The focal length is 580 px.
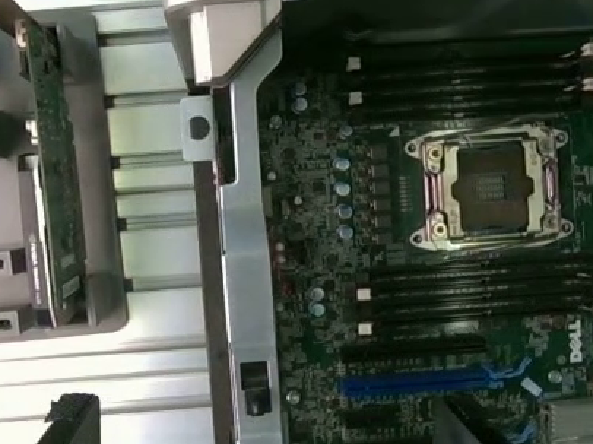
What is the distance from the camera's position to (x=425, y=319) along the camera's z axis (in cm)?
36.5

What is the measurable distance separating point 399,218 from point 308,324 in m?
0.086

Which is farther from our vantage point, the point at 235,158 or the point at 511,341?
the point at 511,341

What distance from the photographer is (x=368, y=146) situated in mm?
359

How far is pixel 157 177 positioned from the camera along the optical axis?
36.3 cm

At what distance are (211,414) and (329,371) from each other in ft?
0.268

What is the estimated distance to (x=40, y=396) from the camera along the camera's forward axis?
357 mm

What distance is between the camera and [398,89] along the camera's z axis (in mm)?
358

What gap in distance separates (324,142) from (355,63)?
0.163 feet

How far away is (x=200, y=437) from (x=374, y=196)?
19.0 centimetres

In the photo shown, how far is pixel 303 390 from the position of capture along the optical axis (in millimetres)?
359

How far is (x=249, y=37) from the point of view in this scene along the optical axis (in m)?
0.204

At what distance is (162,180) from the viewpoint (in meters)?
0.363

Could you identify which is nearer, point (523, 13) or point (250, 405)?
point (250, 405)

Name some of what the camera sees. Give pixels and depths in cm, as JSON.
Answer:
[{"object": "CPU socket", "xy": [495, 184], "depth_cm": 36.6}]

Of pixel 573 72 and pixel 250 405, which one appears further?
pixel 573 72

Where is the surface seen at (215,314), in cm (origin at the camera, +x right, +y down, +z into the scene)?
(-5.0, 5.7, 35.0)

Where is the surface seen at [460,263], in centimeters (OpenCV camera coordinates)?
(10.0, 2.6, 36.6)
